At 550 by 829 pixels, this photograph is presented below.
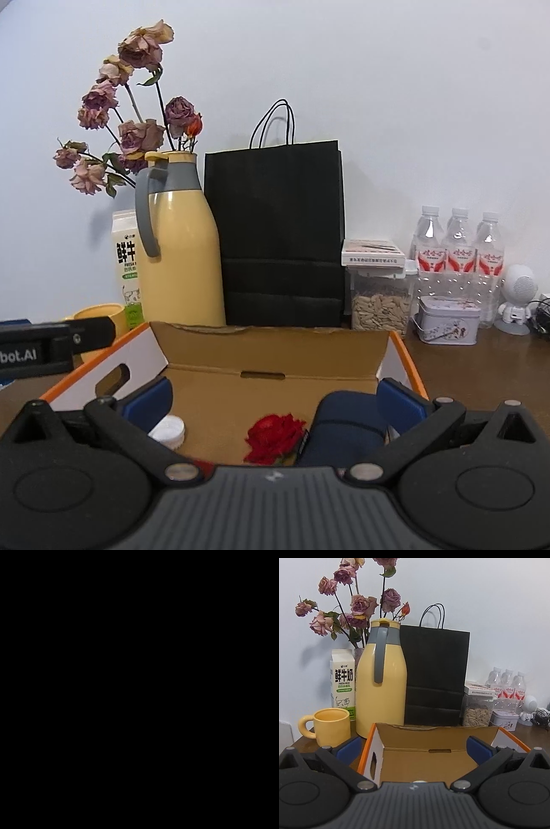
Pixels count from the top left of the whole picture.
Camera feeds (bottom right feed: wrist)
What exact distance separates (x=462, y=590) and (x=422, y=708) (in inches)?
19.57

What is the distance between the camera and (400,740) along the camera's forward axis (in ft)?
1.225

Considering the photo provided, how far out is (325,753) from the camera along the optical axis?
0.266 feet

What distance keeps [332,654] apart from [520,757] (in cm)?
52.0

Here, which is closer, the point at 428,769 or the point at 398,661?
the point at 428,769

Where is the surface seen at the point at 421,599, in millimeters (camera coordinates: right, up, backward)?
(26, 366, -568)

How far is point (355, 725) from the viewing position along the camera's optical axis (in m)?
0.482

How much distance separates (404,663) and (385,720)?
0.158 m

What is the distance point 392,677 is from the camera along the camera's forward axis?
0.389 meters

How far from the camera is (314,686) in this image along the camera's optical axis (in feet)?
2.137

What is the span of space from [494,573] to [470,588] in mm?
164

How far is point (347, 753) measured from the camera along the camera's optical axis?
0.361ft

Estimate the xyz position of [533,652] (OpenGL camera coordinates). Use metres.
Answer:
(0.553, 0.193, -0.601)

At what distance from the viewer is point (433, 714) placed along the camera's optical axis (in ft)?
1.784

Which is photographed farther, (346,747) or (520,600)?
(520,600)

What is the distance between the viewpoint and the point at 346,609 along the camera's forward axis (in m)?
0.577
